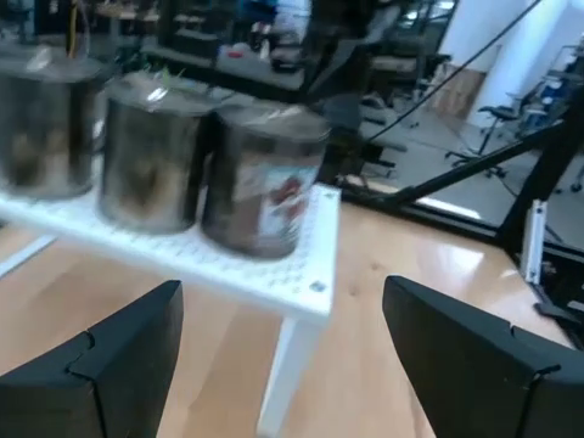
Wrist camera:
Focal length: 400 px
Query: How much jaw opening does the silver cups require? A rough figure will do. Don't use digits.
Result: seven centimetres
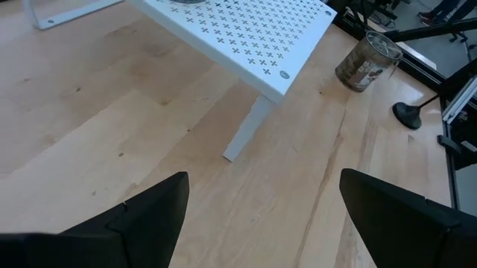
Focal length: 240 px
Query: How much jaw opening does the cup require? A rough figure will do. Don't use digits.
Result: seven centimetres
